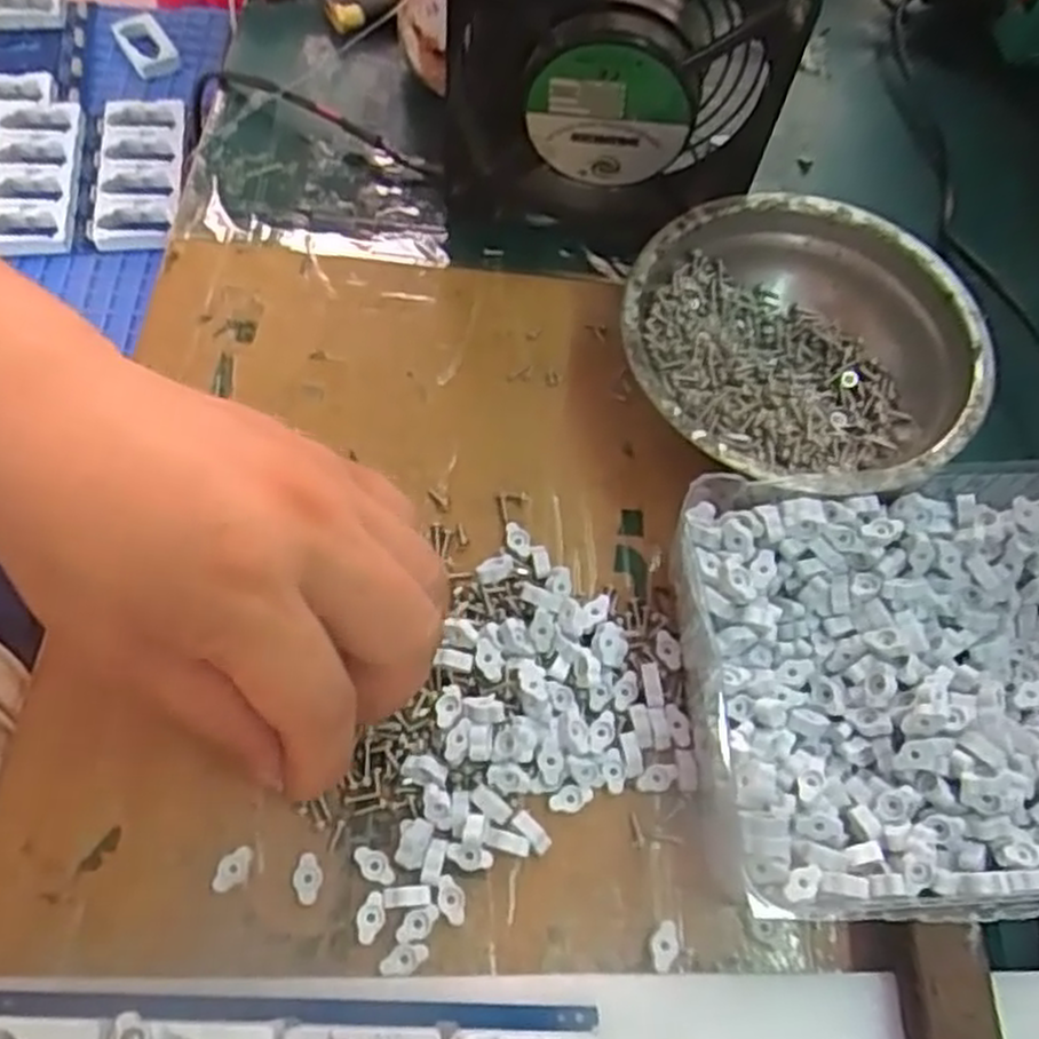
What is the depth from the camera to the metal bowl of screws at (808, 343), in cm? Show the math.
Edge pixels: (622, 346), (993, 346)
Physical size across the line of sight ≈ 13.6 cm
Size in pixels = 993 - 622 = 371 px
Focal length ≈ 890 px
Depth = focal length · physical size / size in pixels = 890 · 13.6 / 371 = 32.6 cm
